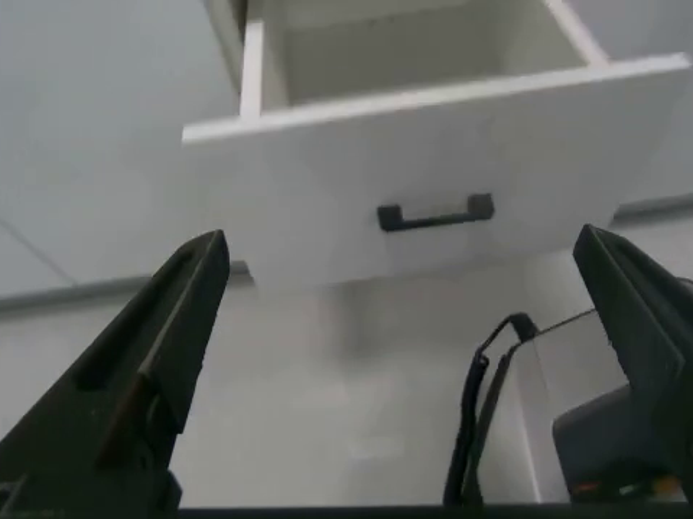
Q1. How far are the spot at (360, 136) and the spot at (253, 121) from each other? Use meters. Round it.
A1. I get 0.08 m.

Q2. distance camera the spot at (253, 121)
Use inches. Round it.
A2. The camera is 13 in from the spot at (253, 121).

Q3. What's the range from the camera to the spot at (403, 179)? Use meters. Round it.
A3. Its depth is about 0.39 m.

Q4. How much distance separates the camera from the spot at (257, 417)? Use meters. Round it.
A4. I'd estimate 0.76 m.

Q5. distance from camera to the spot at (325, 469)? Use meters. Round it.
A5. It's about 0.71 m away.

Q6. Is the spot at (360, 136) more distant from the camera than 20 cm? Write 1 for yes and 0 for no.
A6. 1

